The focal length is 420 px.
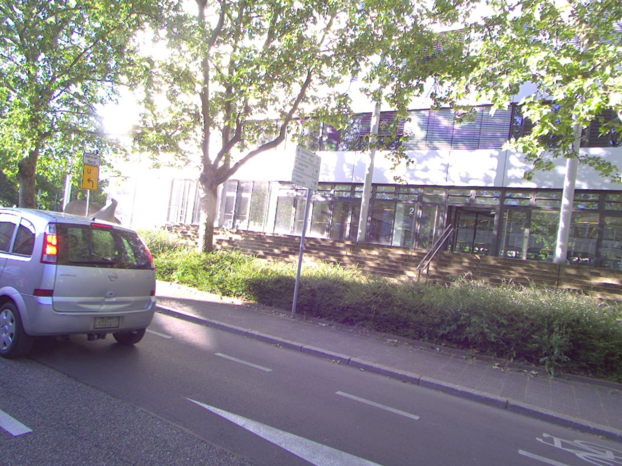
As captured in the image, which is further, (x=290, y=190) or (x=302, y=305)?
(x=290, y=190)

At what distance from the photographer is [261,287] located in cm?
1016

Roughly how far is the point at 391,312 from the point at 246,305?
3.51m

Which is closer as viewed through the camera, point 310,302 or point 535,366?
point 535,366

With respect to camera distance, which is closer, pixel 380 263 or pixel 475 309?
pixel 475 309

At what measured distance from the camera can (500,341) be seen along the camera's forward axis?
24.2ft

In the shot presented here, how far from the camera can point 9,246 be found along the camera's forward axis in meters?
5.27

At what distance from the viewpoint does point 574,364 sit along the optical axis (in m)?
6.87

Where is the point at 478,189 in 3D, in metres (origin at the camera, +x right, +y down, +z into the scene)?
(7.87, -1.97, 20.27)

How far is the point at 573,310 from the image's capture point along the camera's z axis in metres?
7.06

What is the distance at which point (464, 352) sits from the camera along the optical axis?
7.54 metres

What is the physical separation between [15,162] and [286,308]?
45.3 ft

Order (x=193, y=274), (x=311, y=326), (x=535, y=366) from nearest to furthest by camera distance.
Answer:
1. (x=535, y=366)
2. (x=311, y=326)
3. (x=193, y=274)

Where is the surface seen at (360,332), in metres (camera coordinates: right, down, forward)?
(1.01, 1.95, 8.52)

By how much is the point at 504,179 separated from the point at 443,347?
46.2ft

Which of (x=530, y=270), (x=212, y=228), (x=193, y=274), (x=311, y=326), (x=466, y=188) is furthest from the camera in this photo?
(x=466, y=188)

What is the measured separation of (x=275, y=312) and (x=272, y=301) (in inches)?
15.4

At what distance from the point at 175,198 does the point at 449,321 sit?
26.7 meters

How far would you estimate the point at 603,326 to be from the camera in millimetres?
6865

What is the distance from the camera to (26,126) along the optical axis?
574 inches

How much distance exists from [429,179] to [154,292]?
18.1 m

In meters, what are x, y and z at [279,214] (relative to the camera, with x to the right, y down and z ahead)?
(-1.98, -1.10, 26.22)

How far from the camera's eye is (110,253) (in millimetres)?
5184
